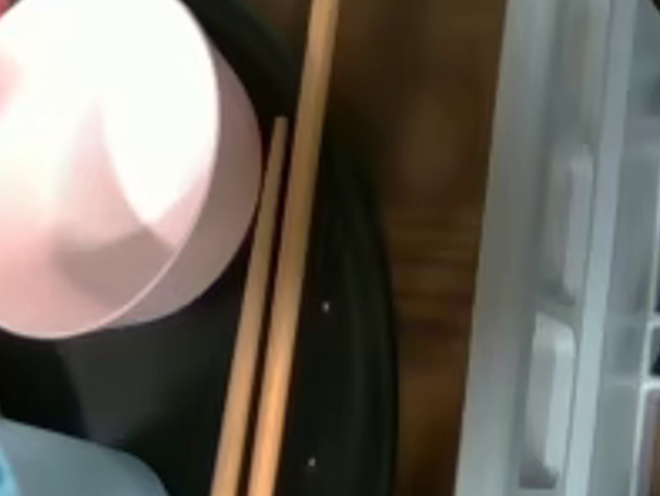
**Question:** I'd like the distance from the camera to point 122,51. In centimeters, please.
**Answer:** 37.4 cm

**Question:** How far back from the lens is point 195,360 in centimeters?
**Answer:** 36.8 cm

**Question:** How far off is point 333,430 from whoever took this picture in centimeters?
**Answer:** 33.8 cm

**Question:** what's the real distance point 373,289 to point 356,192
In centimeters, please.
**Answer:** 3.0 cm

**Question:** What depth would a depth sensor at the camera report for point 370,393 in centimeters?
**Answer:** 33.1 cm

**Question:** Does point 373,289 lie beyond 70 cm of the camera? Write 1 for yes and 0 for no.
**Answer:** 0

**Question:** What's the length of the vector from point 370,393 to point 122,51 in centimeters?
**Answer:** 14.5 cm

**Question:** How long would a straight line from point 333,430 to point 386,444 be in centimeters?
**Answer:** 2.9 cm

